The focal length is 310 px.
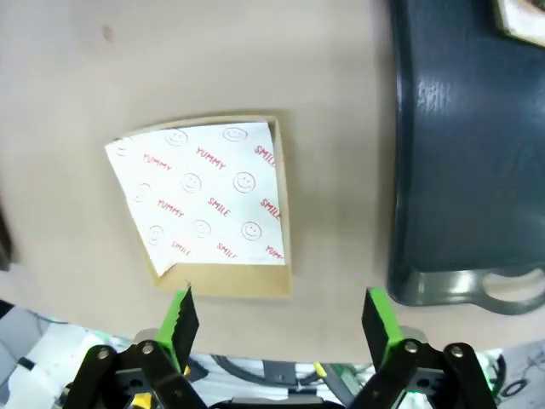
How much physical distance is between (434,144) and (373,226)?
0.082 m

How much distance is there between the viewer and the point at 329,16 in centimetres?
18.5

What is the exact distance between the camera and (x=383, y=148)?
0.710ft

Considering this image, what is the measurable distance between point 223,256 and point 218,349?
13.6 cm

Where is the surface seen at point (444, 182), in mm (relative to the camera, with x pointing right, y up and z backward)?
(132, 22, -212)

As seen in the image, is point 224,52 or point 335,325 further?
point 335,325

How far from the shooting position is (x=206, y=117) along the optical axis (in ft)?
0.748

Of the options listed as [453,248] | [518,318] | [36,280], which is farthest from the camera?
[36,280]

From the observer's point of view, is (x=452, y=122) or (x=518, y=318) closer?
(x=452, y=122)

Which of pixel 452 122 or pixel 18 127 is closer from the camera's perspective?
pixel 452 122

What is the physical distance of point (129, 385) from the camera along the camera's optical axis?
0.282 ft

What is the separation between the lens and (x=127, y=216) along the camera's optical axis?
0.278 m

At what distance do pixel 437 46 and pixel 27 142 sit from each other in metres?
0.406

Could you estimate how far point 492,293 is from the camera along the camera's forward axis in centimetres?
22.8

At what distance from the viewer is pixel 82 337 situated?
56.2cm

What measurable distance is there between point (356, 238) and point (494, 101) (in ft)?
0.521

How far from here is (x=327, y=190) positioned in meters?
0.237

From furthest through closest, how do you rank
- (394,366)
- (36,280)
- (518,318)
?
1. (36,280)
2. (518,318)
3. (394,366)

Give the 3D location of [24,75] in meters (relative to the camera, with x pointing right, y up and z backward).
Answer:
(-0.272, 0.148, -0.233)

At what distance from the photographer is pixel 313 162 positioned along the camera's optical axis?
23.0 centimetres

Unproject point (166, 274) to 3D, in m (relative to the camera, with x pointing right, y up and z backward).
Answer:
(-0.103, -0.061, -0.279)

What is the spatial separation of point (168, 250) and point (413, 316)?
0.246 m

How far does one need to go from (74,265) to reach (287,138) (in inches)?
11.77
